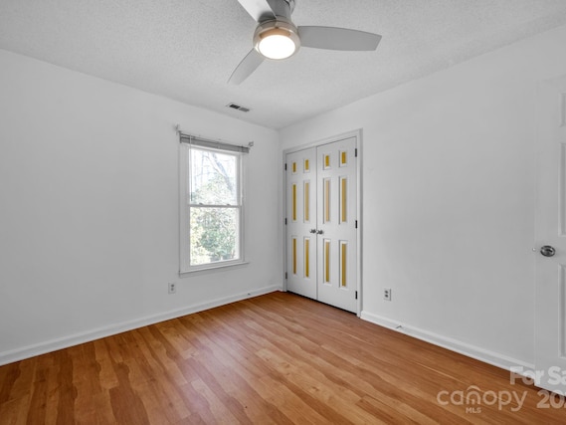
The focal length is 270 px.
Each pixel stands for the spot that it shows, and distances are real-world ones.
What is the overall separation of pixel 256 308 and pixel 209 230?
3.91ft

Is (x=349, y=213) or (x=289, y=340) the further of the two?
(x=349, y=213)

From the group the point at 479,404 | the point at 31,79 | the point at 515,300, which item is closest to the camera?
the point at 479,404

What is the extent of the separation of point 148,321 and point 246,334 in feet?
3.82

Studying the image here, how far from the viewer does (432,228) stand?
2.57 metres

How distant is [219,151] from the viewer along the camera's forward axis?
372 cm

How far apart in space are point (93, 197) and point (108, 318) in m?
1.23

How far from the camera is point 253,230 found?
160 inches

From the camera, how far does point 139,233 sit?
306cm

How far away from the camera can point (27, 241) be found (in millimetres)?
2461

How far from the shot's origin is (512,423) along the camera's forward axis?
1537 mm

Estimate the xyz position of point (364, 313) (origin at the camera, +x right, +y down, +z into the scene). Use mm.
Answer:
(962, 1178, 3134)

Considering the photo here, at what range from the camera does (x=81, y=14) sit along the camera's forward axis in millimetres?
1917

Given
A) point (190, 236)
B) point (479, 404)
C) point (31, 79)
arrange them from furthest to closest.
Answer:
1. point (190, 236)
2. point (31, 79)
3. point (479, 404)

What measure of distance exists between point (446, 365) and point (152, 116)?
379cm

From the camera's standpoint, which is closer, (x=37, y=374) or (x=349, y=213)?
(x=37, y=374)

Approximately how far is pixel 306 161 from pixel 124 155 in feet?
7.38

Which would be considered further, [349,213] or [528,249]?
[349,213]

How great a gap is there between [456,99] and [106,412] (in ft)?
11.8

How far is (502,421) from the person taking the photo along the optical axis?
1.56m

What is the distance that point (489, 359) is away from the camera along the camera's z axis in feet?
7.11

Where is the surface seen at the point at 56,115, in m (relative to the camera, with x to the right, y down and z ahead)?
(-2.10, -0.89, 2.61)

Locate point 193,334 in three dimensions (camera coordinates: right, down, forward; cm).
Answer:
(-91, 125, 281)
